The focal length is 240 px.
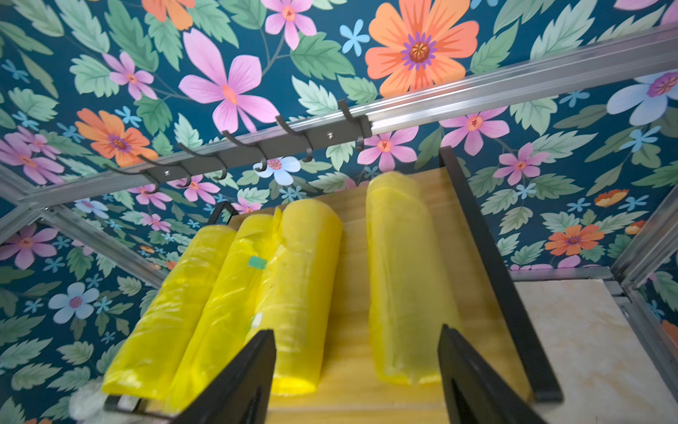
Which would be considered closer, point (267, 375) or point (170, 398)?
point (267, 375)

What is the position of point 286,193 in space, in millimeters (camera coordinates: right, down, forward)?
(-123, -25, 457)

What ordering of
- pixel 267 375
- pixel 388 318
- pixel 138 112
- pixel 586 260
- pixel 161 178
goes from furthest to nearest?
1. pixel 586 260
2. pixel 161 178
3. pixel 138 112
4. pixel 388 318
5. pixel 267 375

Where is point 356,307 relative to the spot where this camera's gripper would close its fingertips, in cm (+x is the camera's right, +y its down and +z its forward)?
(0.4, 2.4, 9.5)

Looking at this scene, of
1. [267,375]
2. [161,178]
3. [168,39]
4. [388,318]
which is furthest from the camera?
[161,178]

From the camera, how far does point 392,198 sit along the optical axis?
196 millimetres

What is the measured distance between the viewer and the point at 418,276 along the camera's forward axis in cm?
15.5

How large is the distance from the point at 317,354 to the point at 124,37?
396 millimetres

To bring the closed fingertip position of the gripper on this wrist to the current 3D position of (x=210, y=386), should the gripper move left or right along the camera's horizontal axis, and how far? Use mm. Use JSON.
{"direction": "left", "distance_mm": 41}

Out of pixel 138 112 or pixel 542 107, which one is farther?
pixel 138 112

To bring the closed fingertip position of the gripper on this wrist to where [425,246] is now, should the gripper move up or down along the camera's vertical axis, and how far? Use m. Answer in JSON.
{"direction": "up", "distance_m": 0.024}

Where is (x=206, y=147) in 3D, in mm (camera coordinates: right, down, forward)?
(-229, -88, 377)

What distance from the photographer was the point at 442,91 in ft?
0.889

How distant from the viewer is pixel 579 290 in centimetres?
45.0

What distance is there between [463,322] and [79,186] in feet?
2.221

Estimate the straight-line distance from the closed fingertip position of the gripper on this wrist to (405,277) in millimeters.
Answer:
70

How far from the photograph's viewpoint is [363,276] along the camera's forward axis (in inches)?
8.16

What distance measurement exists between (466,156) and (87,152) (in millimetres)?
652

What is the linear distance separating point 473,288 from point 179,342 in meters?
0.215

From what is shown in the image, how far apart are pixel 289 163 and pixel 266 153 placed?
2.64 inches

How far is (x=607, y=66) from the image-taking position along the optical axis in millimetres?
233

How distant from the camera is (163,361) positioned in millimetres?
159

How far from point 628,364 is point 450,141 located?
0.431 metres

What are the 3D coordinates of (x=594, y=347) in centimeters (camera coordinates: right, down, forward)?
(40.6, 21.9, 39.3)

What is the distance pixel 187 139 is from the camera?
15.19 inches

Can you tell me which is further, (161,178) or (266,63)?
(161,178)

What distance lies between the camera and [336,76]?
294 mm
